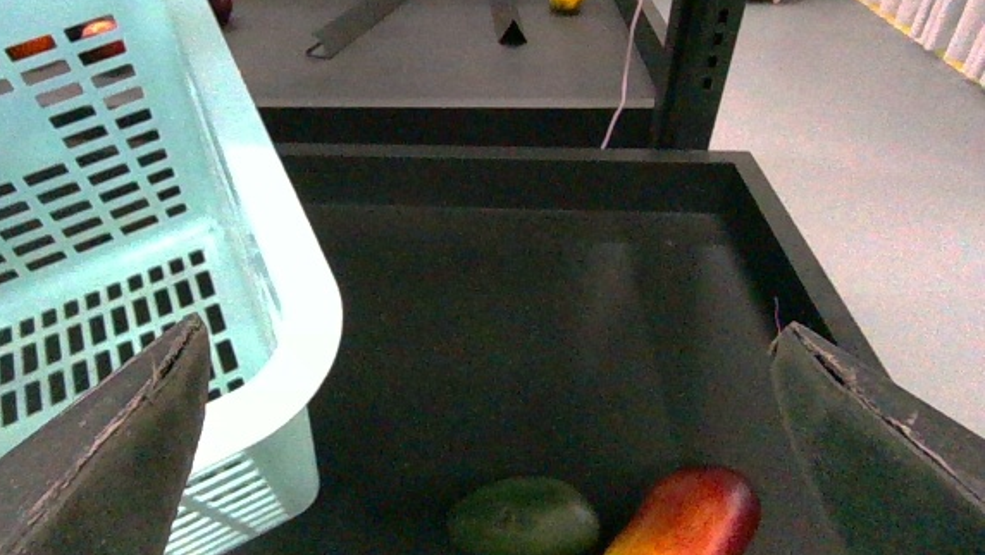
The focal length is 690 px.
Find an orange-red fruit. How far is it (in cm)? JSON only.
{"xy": [696, 523], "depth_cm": 45.1}
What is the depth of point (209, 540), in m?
0.273
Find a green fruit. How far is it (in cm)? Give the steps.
Pixel: (531, 523)
Endpoints: (448, 523), (598, 523)
Size in the image = 598 - 448 = 150 px
Physical size ≈ 10.3 cm
Distance from the camera = focal length * physical size / size in the image = 690 * 10.3 / 150 = 47.4 cm
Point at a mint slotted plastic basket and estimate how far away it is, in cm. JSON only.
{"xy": [92, 192], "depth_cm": 41.6}
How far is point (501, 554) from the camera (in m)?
0.460
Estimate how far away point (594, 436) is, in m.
0.556
